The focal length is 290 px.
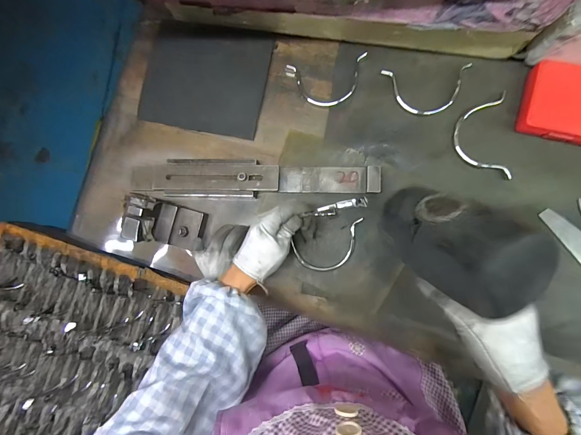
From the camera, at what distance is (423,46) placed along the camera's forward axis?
0.423 metres

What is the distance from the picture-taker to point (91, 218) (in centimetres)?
48.8

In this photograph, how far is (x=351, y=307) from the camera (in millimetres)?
436

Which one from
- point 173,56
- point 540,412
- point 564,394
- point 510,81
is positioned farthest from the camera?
point 173,56

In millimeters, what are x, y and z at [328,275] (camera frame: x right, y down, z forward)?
(57, 87, 432)

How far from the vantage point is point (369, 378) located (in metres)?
0.398

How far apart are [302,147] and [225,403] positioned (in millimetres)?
372

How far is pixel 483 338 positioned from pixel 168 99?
536mm

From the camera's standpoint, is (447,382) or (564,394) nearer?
(564,394)

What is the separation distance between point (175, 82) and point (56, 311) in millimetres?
601

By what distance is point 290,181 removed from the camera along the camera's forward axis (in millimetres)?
442

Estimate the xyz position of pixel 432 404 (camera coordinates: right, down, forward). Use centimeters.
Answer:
(20.3, 26.8, 40.9)

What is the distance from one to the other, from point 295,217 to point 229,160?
0.556ft

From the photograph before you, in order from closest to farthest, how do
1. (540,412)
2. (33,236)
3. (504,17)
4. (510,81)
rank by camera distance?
(540,412)
(504,17)
(510,81)
(33,236)

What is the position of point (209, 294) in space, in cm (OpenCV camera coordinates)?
(-9.5, 9.1, 33.5)

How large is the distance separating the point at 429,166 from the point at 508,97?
0.471ft

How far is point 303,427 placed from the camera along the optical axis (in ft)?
0.785

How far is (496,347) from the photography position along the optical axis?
0.224 m

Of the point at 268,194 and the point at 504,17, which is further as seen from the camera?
the point at 268,194

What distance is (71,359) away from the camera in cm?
64.6

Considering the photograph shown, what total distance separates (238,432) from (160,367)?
0.123 meters

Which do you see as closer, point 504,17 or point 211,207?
point 504,17

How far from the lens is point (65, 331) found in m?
0.621
